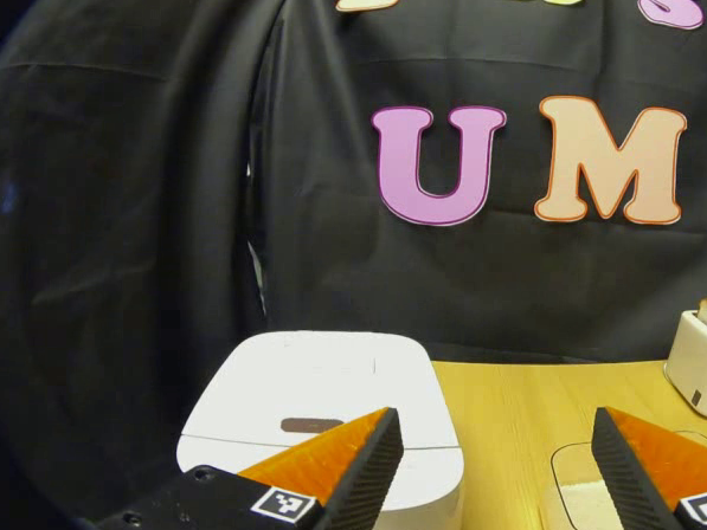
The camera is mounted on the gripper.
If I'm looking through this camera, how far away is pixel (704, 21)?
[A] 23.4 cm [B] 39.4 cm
B
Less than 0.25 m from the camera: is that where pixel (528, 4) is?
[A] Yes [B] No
B
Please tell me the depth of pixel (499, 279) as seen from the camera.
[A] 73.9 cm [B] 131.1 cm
A
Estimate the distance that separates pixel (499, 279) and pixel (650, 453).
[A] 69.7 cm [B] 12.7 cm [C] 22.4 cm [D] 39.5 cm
A
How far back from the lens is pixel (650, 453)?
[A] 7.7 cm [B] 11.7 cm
A
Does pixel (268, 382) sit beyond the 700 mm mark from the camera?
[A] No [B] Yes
A
